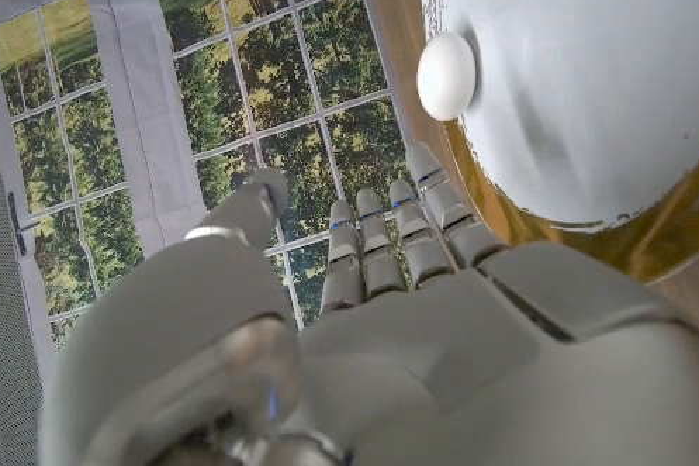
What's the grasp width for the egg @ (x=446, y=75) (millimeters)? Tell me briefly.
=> It measures about 42 mm.
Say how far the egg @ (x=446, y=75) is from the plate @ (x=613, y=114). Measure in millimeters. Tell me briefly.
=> I'd say 120 mm.
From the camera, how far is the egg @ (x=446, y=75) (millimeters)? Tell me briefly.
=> Around 225 mm.
